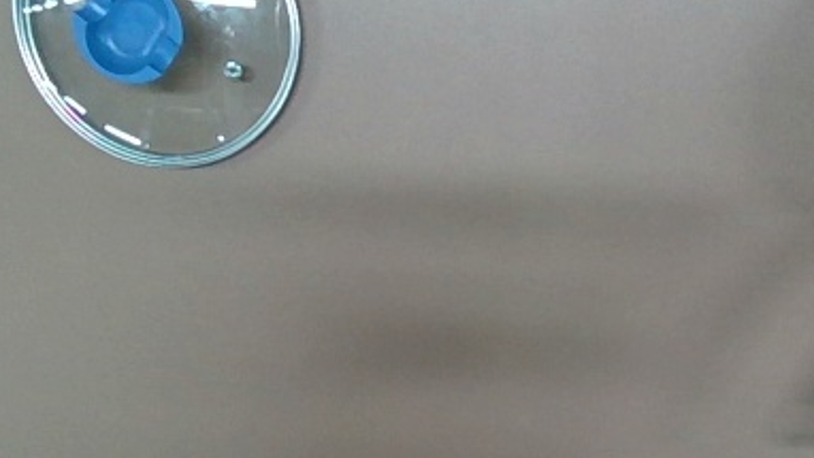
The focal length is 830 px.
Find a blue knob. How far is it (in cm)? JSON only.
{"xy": [126, 26], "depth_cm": 46.5}
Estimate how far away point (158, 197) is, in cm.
53.9
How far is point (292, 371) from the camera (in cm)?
57.8
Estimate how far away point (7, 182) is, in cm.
53.2
